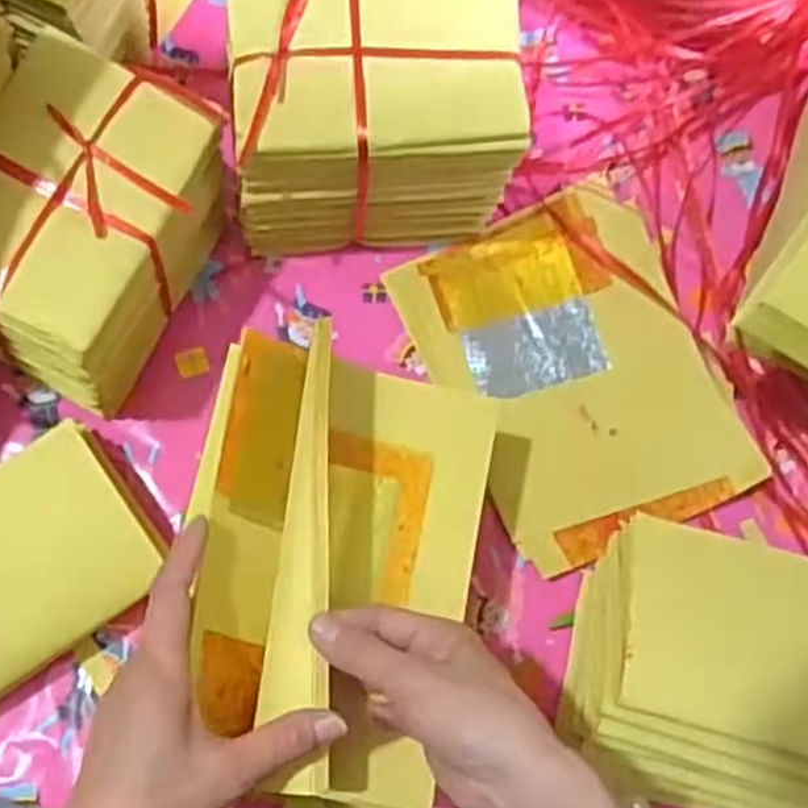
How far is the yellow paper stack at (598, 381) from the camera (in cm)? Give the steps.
Edges: (526, 209), (685, 520)
True size ~ 23.4 cm
Apparent size = sqrt((685 - 526)**2 + (520 - 209)**2) = 349 px
Focal length ~ 930 px
Distance = focal length * true size / apparent size = 930 * 23.4 / 349 = 62.4 cm
